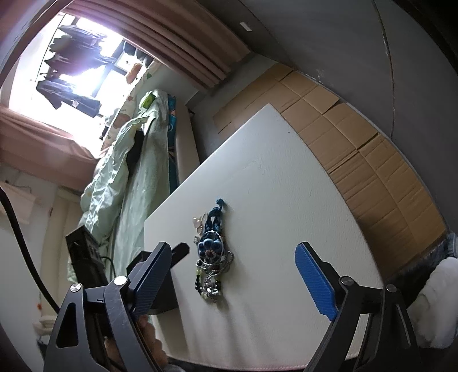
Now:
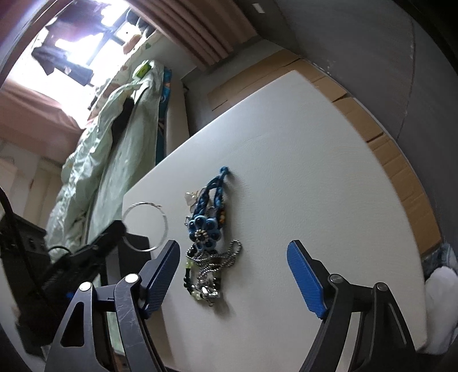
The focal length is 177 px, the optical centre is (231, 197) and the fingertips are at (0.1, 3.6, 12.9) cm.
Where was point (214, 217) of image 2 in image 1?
[217, 239]
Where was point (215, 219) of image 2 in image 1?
[219, 241]
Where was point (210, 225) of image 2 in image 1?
[217, 246]
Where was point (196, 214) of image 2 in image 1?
[204, 237]
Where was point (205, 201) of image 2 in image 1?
[209, 226]
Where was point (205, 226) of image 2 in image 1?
[212, 247]
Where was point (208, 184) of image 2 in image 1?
[209, 213]
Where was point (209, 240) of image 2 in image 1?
[216, 256]
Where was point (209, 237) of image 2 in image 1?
[216, 254]
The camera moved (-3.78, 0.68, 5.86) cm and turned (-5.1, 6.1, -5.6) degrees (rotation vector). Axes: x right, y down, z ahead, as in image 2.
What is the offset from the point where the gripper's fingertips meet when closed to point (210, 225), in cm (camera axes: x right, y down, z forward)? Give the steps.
Match in image 1: (217, 246)
Lens distortion: too large to triangulate
Depth by eye ≈ 17.5 cm
Right of the camera = (x - centre x) × depth / focal length = (210 - 231) × 17.5 / 177 = -2.1 cm
Down from the camera = (y - centre y) × depth / focal length = (225 - 197) × 17.5 / 177 = 2.8 cm
From the fingertips = (right, down, depth) - fingertips = (-2.1, 2.8, 17.5) - (0.1, 3.6, 12.9) = (-2.2, -0.8, 4.6) cm
Is that point where the fingertips would close? no
